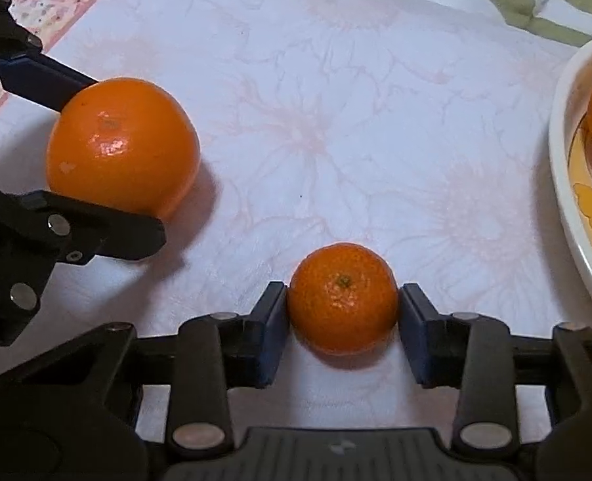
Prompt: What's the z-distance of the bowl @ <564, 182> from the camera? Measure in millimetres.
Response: 157 mm

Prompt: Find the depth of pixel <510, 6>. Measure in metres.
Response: 0.477 m

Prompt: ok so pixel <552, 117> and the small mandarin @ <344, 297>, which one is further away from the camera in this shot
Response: pixel <552, 117>

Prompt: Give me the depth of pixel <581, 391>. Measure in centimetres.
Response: 6.4 cm

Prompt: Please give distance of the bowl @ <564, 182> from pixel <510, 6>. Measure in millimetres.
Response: 430 mm

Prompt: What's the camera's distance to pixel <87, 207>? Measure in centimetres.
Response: 13.6 cm

